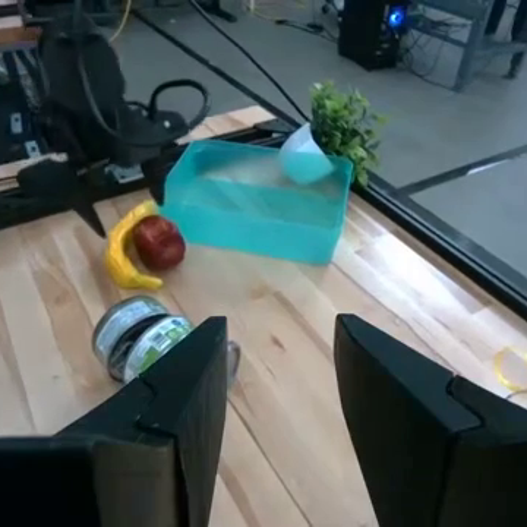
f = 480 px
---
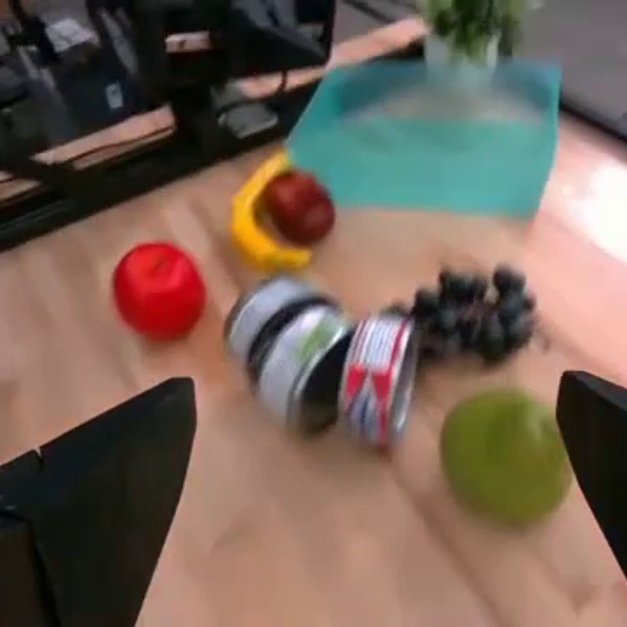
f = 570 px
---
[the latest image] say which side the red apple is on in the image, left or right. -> left
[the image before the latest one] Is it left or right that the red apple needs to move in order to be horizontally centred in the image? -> right
